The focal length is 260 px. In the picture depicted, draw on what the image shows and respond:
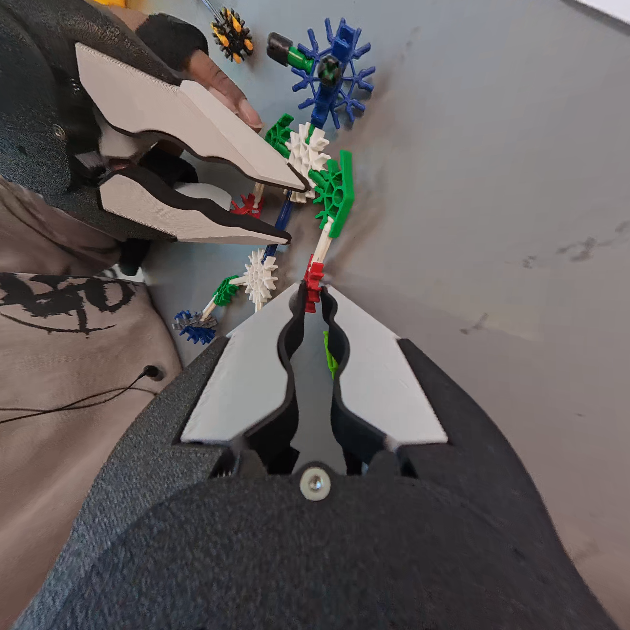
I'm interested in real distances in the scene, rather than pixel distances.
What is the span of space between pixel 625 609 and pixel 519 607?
0.09m

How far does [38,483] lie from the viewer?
22.5 centimetres

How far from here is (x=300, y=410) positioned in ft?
0.59

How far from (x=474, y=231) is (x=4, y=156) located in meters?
0.22

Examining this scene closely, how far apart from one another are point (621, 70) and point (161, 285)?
0.40 meters

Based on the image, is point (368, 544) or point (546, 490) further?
point (546, 490)

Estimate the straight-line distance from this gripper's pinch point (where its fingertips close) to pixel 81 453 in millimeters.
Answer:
283

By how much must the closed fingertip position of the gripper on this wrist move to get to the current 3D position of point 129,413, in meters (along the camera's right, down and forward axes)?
(-0.199, 0.121, 0.131)

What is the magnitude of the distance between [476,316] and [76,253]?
18.05 inches

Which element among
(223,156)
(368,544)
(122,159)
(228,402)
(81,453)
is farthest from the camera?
(81,453)

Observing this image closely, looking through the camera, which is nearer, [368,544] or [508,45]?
[368,544]

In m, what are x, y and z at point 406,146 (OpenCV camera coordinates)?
(0.041, -0.075, 0.118)

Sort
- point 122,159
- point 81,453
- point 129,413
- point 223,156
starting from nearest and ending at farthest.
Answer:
point 223,156 < point 122,159 < point 81,453 < point 129,413

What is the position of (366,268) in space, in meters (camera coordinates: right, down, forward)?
(0.027, -0.024, 0.137)

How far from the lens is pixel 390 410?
71mm

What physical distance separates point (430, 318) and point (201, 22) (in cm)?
31.1

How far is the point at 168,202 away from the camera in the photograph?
141 millimetres

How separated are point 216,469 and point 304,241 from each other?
0.14 metres

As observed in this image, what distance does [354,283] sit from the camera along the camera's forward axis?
0.14 m

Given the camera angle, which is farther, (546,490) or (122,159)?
(122,159)

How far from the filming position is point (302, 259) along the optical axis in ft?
0.55

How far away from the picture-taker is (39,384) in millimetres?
249

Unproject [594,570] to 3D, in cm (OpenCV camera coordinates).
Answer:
(9.1, 8.3, 8.6)

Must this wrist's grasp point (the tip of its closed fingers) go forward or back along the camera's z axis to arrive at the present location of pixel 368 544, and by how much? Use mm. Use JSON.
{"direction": "back", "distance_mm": 109}

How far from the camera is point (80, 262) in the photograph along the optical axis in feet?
1.19

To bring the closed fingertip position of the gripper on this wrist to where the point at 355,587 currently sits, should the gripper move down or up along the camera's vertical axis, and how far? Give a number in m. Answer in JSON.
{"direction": "down", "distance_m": 0.055}

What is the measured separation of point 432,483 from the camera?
0.06 m
